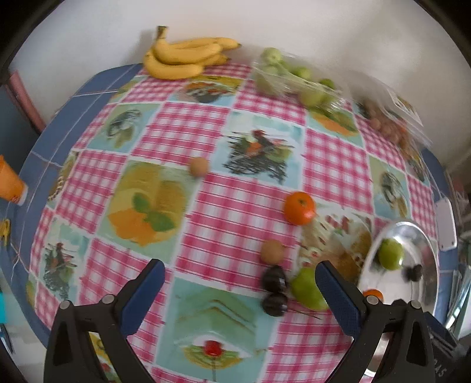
Question: Judging by the image, how wide do you think the brown fruit at (272,252) is, in mm? No need to be exact.
Answer: 24 millimetres.

Question: Quick one: depth of the brown fruit at (272,252), in mm? No need to be exact.
Answer: 174 millimetres.

Question: What depth would a depth sensor at the camera report for the orange at (300,206), in mm? No need to be exact.
Answer: 184 millimetres.

